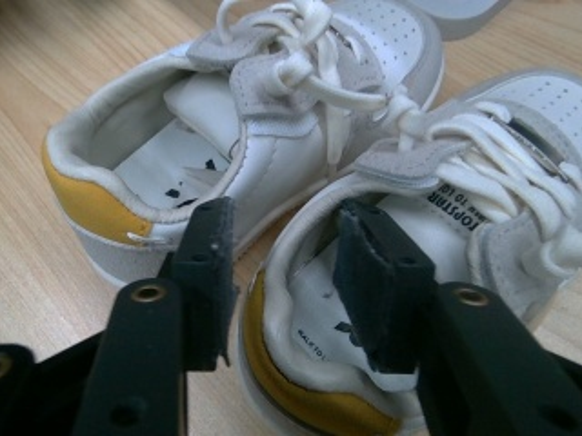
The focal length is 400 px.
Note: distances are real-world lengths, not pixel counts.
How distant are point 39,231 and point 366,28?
0.155 m

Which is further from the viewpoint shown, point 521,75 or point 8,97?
point 8,97

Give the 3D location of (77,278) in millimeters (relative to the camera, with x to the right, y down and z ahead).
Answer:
(-87, 25, 153)

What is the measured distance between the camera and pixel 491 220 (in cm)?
9.5

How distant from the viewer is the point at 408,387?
85mm

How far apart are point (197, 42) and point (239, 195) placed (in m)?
0.048

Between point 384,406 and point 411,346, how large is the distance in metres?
0.017

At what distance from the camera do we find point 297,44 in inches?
4.18

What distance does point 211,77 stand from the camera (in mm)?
121

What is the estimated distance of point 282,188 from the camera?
11.0cm

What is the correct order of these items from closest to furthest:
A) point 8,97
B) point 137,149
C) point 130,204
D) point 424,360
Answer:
point 424,360, point 130,204, point 137,149, point 8,97

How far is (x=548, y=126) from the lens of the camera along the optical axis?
0.407 feet

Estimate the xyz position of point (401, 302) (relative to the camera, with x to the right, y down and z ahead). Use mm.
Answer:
(19, 15, 72)

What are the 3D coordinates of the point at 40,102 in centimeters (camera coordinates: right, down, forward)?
(-12.5, -5.8, 18.6)

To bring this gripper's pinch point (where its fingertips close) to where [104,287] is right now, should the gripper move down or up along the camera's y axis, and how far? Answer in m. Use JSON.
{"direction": "down", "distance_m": 0.022}

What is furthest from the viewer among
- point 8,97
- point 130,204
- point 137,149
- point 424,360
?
point 8,97

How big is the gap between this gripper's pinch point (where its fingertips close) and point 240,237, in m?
0.013

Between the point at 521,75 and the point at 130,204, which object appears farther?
the point at 521,75

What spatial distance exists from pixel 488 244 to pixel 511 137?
0.133 ft

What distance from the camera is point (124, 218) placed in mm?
97

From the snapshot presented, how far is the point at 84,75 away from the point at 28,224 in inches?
3.26

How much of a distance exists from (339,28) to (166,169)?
0.079 metres

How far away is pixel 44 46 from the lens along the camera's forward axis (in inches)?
7.88

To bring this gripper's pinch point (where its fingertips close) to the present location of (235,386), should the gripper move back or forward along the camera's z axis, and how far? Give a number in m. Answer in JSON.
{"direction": "forward", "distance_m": 0.027}

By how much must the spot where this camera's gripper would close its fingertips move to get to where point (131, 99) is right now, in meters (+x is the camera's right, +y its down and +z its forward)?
(-0.051, -0.046, 0.015)

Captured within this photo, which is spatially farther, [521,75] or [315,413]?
[521,75]

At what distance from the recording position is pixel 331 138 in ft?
0.409
